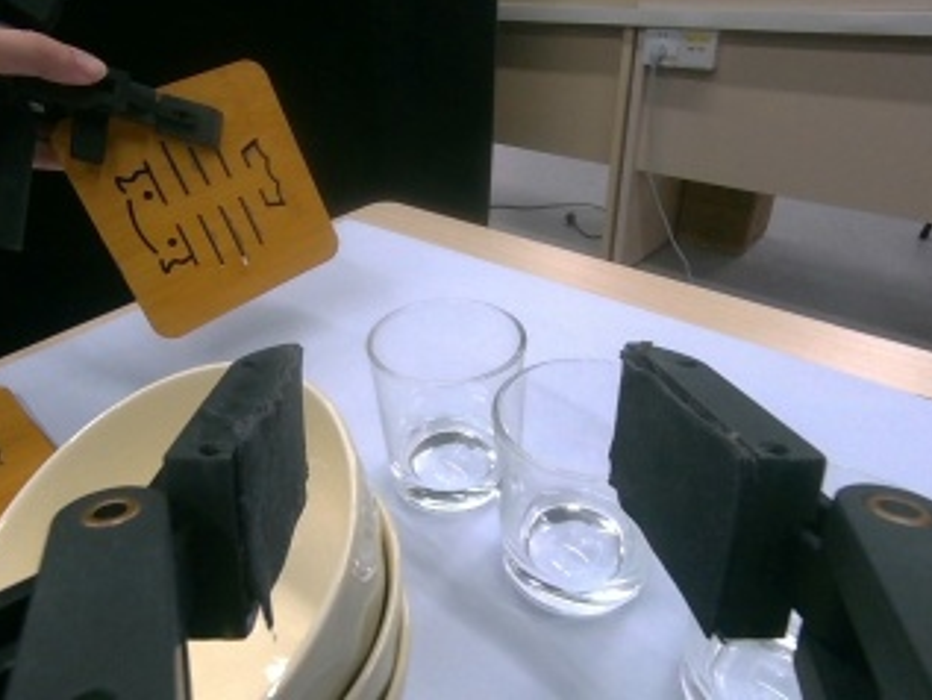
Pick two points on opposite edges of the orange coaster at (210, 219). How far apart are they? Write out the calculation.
Real size ≈ 13.9 cm
Edge pixels: (104, 238), (296, 142)
Size in the image = √((296 - 104)² + (238 - 142)²) = 215 px
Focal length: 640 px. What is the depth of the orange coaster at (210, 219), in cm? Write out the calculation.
Distance = focal length · real size / size in the image = 640 · 13.9 / 215 = 41.4 cm
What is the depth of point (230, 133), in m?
0.410
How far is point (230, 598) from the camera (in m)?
0.074
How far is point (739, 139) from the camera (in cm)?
150.9
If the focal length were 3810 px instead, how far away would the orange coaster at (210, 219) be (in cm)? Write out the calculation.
Distance = focal length · real size / size in the image = 3810 · 13.9 / 215 = 246.3 cm
